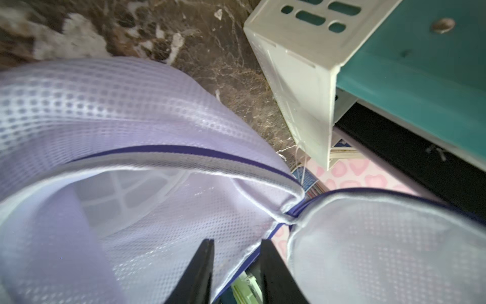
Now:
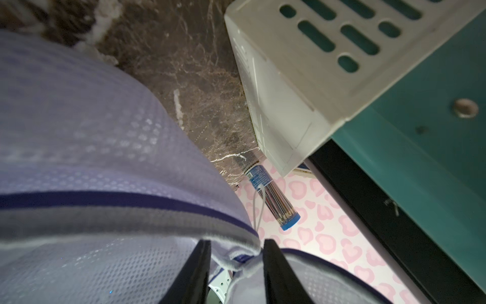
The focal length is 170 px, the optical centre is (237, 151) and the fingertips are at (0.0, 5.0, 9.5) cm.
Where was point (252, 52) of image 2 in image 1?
[266, 46]
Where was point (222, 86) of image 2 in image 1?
[250, 83]
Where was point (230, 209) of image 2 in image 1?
[264, 159]
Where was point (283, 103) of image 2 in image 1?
[297, 76]
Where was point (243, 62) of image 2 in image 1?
[263, 57]
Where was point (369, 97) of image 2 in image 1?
[357, 43]
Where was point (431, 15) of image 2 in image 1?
out of view
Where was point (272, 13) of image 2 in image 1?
[276, 14]
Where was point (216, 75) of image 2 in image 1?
[244, 74]
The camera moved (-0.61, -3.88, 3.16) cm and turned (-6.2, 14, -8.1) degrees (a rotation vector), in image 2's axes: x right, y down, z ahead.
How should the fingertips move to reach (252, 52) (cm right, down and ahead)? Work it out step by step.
Match in image 1: (266, 46)
Lens distortion: small, but non-square pixels can throw off triangulation
Depth ≈ 10.0 cm
Right of the camera ≈ 0.9 cm
Down from the camera ≈ -5.4 cm
Offset = (right, down, depth) - fingertips = (0.9, -5.4, 10.0) - (0.0, 5.0, 9.5) = (0.9, -10.4, 0.5) cm
Between the fingers? no
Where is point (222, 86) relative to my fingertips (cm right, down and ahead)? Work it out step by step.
Match in image 1: (250, 83)
Lens distortion: small
With the camera's turn undone = (250, 83) rotated by (6.2, -14, 8.1) degrees = (219, 60)
Shift in y = 60 - 86 = -26 px
Pixels from centre = 60 - 151 = -91 px
Depth = (focal length * move down - pixels from centre * move ahead) / shift = (170 * (-3.88) - (-91) * 3.16) / (-26) = (-659.6 - (-287.56)) / (-26) = -372.04 / (-26) = 14.3 cm
Right of the camera ≈ -1.2 cm
Down from the camera ≈ -5.1 cm
Offset = (right, down, depth) - fingertips = (-1.2, -5.1, 14.3) - (0.0, 5.0, 9.5) = (-1.2, -10.1, 4.8) cm
Between the fingers? no
